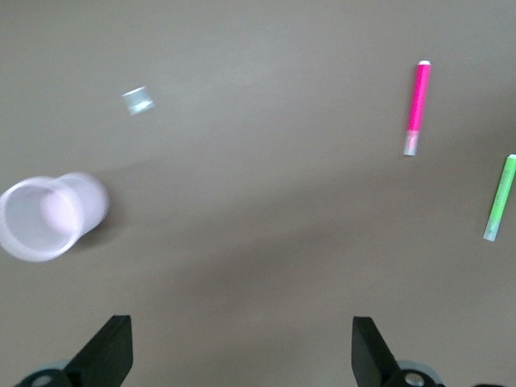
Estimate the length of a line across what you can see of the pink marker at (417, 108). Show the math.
Actual size ~ 13.1 cm
Endpoints: (410, 155), (425, 60)
Size in the image = sqrt((425 - 410)**2 + (155 - 60)**2) = 96 px
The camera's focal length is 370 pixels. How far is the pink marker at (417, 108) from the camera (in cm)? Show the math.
Distance = focal length * actual size / size in the image = 370 * 13.1 / 96 = 50.5 cm
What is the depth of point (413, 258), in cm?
56.0
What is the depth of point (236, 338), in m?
0.555
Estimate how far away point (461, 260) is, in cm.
56.8
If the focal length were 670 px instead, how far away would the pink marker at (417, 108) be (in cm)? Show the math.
Distance = focal length * actual size / size in the image = 670 * 13.1 / 96 = 91.4 cm
